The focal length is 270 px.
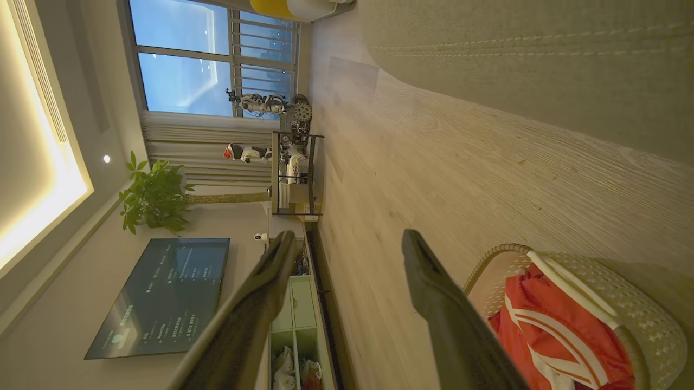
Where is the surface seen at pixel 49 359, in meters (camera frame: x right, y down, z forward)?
(-2.222, 1.224, 1.900)

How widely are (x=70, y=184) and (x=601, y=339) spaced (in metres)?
4.26

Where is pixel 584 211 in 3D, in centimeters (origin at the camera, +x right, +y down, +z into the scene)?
(37.9, 2.5, 42.4)

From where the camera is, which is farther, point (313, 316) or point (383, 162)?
point (313, 316)

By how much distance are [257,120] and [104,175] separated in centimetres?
204.5

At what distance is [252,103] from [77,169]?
2.03 m

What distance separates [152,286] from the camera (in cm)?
244.3

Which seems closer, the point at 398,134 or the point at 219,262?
the point at 398,134

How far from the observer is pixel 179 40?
3320 millimetres

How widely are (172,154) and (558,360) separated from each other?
4398mm

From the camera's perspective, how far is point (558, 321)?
331mm

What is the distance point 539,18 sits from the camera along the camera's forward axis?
12.9cm

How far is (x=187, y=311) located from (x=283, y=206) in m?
1.19

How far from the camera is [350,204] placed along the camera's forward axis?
1.70m

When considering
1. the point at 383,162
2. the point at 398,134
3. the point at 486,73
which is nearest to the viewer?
the point at 486,73

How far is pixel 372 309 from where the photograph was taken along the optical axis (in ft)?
4.35

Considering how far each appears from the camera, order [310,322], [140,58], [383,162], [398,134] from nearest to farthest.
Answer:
[398,134]
[383,162]
[310,322]
[140,58]

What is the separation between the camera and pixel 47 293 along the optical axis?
235.3 centimetres

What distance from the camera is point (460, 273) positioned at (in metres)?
0.71

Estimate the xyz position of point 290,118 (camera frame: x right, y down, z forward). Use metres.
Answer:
(-0.698, -0.962, 3.411)

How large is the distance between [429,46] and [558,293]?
13.27 inches

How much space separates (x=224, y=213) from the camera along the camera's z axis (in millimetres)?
3430

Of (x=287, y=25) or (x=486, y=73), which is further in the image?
(x=287, y=25)
